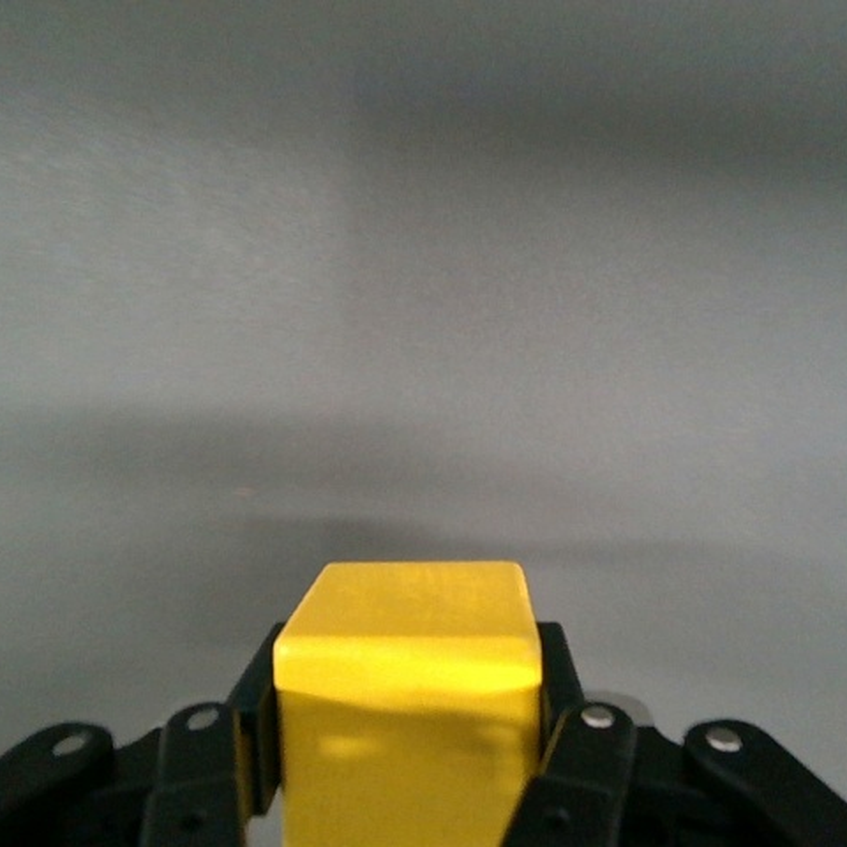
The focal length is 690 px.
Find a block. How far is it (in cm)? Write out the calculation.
Location: (404, 660)
Edge pixels: (279, 704), (539, 704)
Apparent size = 539 − 279 = 260 px
True size ≈ 4.7 cm
Depth = focal length × true size / apparent size = 690 × 4.7 / 260 = 12.5 cm
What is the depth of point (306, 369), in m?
0.28
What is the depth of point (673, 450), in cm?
28.7
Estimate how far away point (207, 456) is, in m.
0.29
